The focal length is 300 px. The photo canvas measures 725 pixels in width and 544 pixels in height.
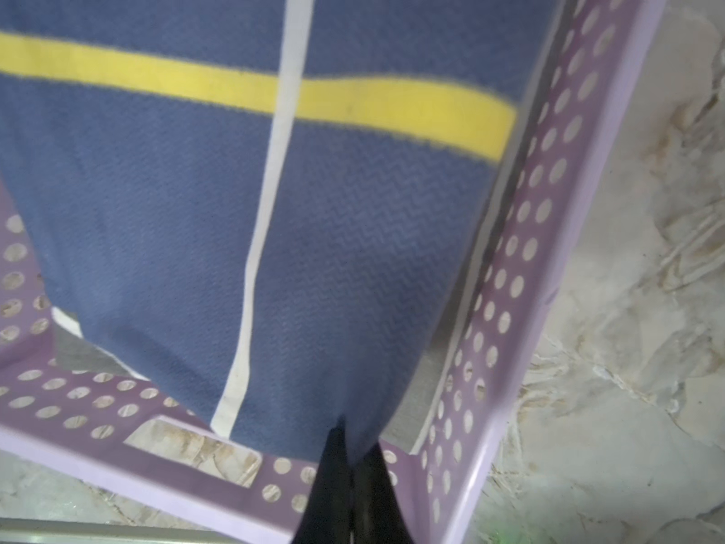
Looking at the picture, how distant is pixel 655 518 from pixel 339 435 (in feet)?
0.852

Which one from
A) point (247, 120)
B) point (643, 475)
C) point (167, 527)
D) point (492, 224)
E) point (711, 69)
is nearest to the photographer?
point (247, 120)

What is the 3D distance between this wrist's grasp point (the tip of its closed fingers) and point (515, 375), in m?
0.064

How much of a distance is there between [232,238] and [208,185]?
0.015 meters

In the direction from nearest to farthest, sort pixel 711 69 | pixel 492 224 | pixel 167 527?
pixel 492 224 → pixel 711 69 → pixel 167 527

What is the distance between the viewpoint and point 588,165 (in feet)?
0.340

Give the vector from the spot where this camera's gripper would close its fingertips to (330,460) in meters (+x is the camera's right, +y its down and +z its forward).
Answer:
(-0.006, -0.006, -0.018)

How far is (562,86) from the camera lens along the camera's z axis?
0.130 metres

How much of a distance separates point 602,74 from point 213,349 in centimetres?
16.1

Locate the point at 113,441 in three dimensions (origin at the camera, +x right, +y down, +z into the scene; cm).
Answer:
(-12.2, 7.7, 14.5)

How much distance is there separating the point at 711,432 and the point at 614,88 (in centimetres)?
22.6

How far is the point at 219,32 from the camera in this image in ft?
0.227

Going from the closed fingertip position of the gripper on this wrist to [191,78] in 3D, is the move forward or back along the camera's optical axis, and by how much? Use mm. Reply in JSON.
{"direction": "back", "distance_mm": 21}

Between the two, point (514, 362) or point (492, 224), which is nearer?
point (514, 362)

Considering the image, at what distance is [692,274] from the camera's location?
7.32 inches

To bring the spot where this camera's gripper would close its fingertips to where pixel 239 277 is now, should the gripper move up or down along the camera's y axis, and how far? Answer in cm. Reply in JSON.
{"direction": "up", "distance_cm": 4.9}

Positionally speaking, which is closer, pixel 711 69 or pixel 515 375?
pixel 515 375

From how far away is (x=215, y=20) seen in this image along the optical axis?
0.068 metres

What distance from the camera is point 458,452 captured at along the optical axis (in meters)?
0.137

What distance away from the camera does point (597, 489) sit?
209 millimetres

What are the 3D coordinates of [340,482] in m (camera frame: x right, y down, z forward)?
(-0.005, 0.045, 0.071)

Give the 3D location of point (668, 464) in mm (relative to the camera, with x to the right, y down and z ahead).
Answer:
(197, 116, 203)

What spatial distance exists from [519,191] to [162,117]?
0.453ft

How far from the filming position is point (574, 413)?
0.665 feet

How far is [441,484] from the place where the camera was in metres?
0.143

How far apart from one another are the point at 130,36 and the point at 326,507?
11.2 cm

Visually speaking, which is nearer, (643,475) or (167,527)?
(643,475)
